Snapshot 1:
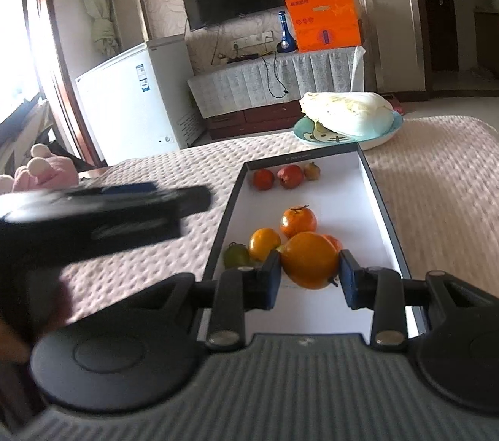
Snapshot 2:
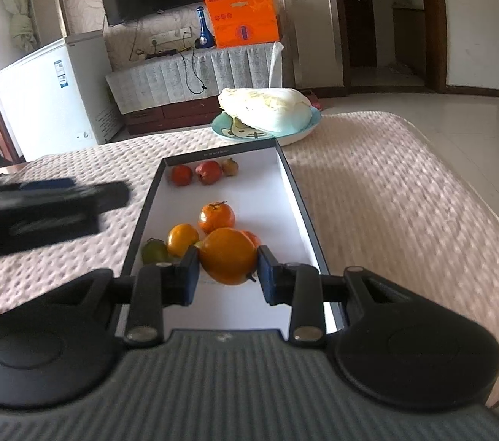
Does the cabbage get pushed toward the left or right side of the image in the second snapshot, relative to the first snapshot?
Left.
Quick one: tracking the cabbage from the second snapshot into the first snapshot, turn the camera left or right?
Right.
